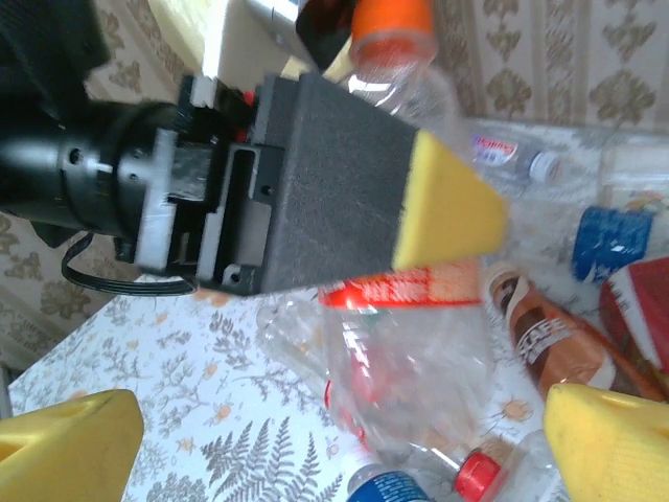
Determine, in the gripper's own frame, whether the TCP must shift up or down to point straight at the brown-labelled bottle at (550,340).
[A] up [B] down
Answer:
B
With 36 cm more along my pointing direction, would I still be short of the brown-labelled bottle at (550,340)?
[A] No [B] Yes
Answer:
A
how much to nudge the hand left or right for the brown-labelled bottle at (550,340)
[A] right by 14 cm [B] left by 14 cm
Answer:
A
